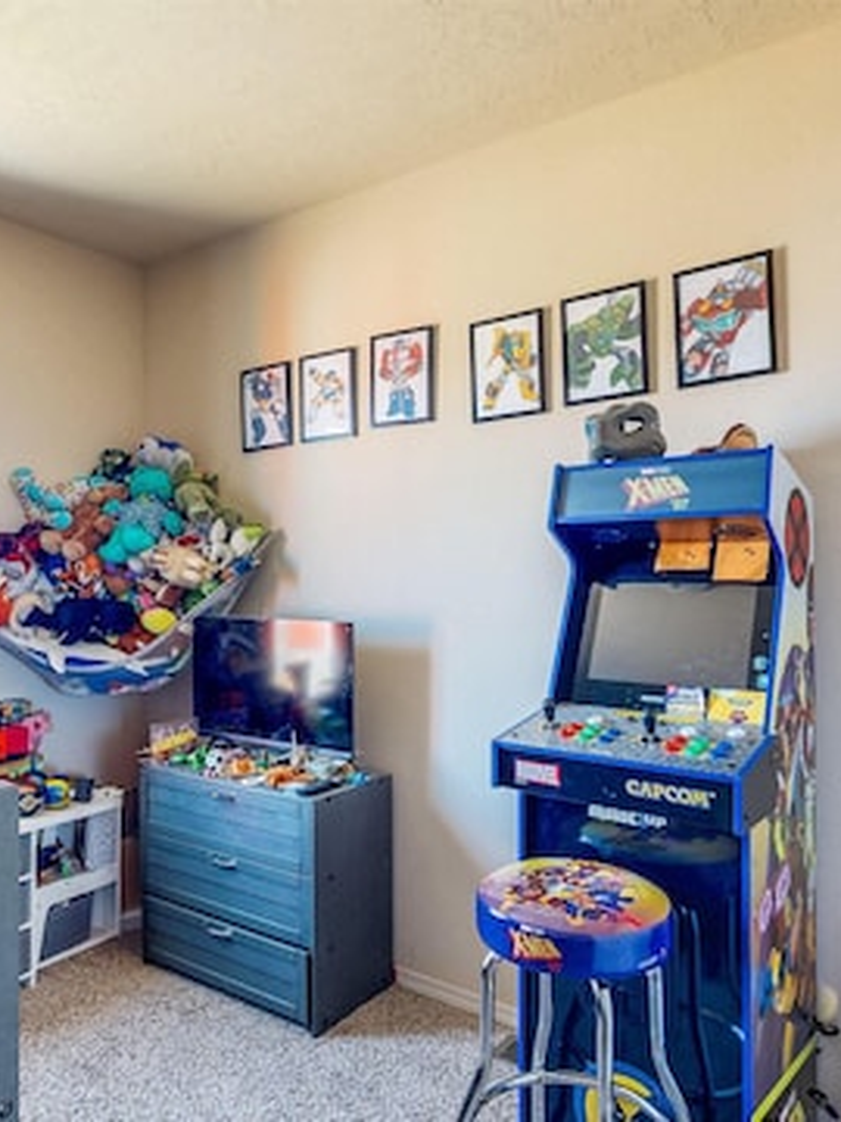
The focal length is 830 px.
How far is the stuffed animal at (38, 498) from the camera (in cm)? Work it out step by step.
Edge pixels: (10, 478), (70, 524)
Actual size ≈ 28.2 cm
Apparent size = √((70 - 10)² + (524 - 478)²) = 76 px
Depth = focal length × actual size / apparent size = 830 × 28.2 / 76 = 308.0 cm
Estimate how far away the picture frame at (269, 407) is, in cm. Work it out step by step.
Edge pixels: (264, 364), (267, 450)
Actual size ≈ 32.2 cm
Apparent size = √((267 - 264)² + (450 - 364)²) = 86 px
Depth = focal length × actual size / apparent size = 830 × 32.2 / 86 = 310.8 cm
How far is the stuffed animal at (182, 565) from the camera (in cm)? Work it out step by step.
Edge pixels: (156, 546), (206, 583)
Actual size ≈ 22.3 cm
Apparent size = √((206 - 156)² + (583 - 546)²) = 62 px
Depth = focal length × actual size / apparent size = 830 × 22.3 / 62 = 298.5 cm
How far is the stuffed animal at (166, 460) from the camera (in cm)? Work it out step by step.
Edge pixels: (136, 448), (193, 466)
Actual size ≈ 23.6 cm
Apparent size = √((193 - 136)² + (466 - 448)²) = 60 px
Depth = focal length × actual size / apparent size = 830 × 23.6 / 60 = 326.5 cm
